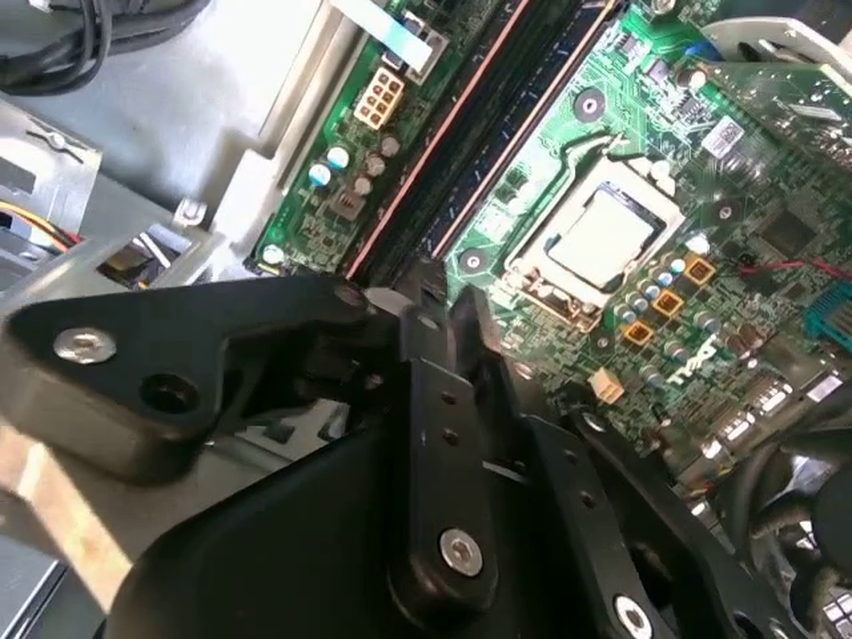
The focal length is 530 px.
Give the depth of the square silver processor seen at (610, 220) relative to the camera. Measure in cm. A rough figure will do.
21 cm
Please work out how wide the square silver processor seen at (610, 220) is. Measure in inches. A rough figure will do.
3 in
